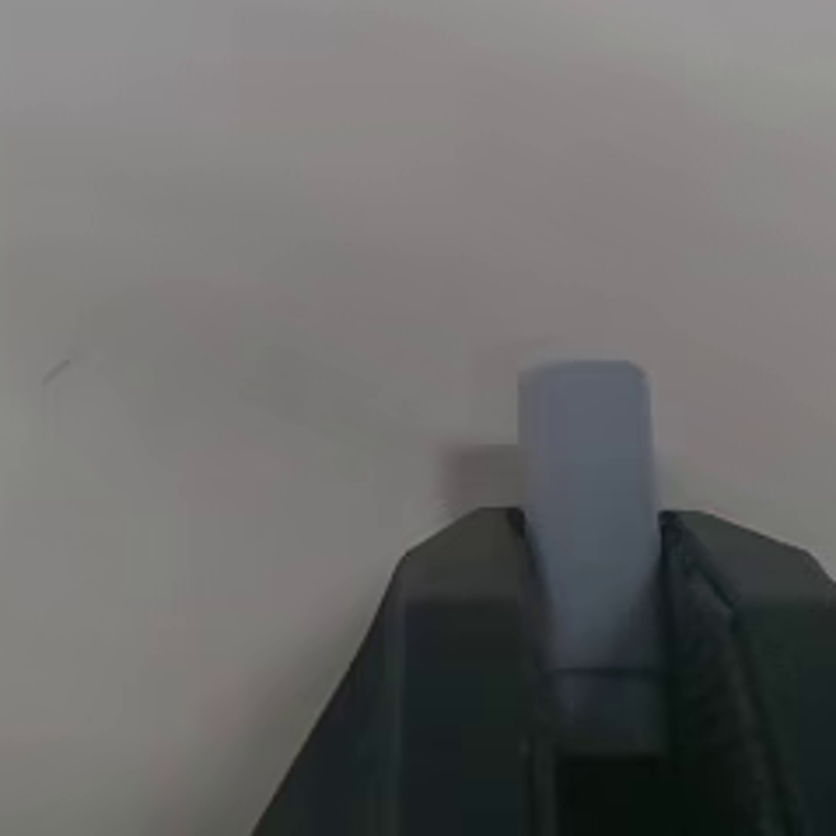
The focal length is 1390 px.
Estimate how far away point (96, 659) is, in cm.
9.9
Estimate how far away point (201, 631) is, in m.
0.10
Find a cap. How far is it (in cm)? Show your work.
Location: (592, 484)
Edges: (581, 365), (607, 753)
Size in the image = √((607 − 581)² + (753 − 365)²) = 389 px
Actual size ≈ 2.7 cm
Distance = focal length × actual size / size in the image = 1390 × 2.7 / 389 = 9.6 cm
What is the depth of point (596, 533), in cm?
9.0
